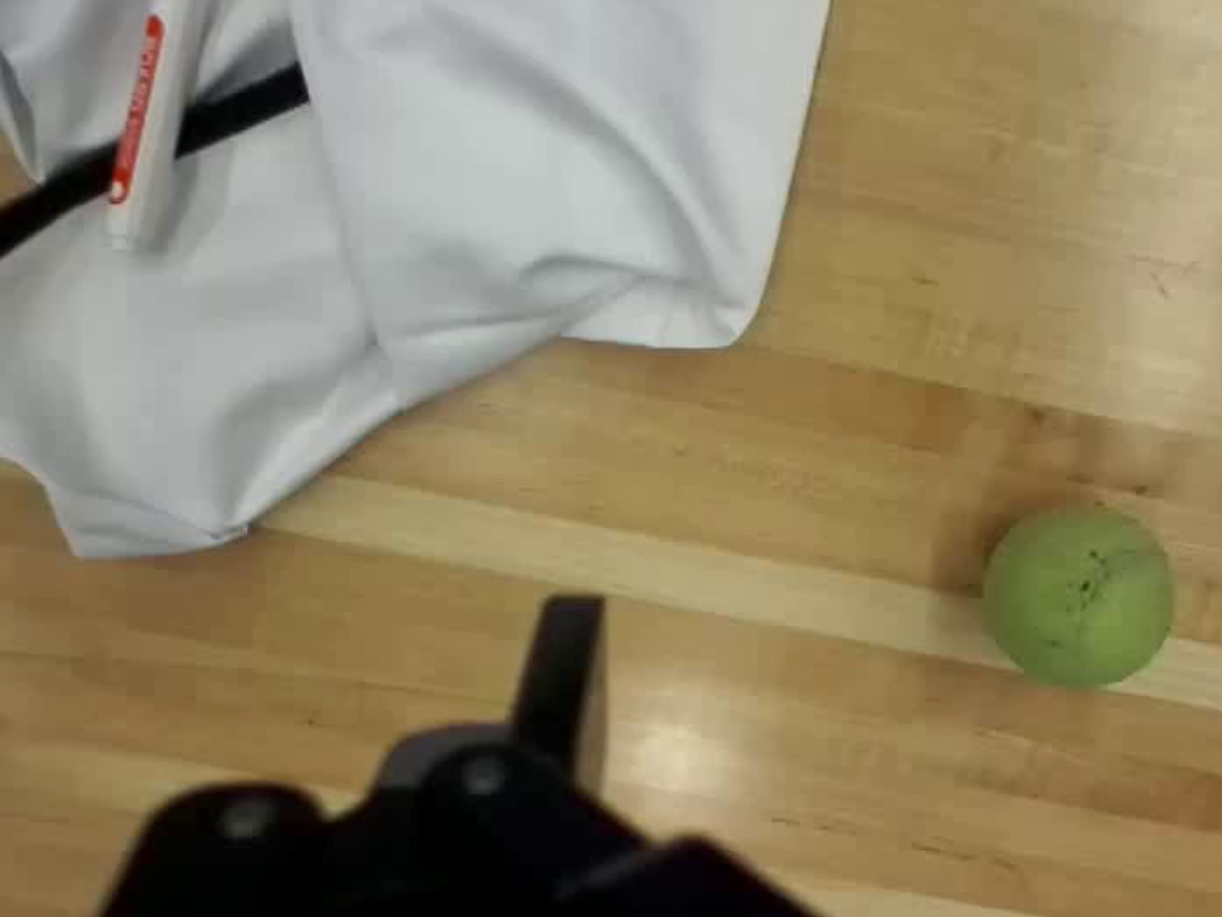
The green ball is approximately 6.5 cm in width.
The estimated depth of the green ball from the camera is 43.4 cm.
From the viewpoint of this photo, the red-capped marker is 40.1 cm away.
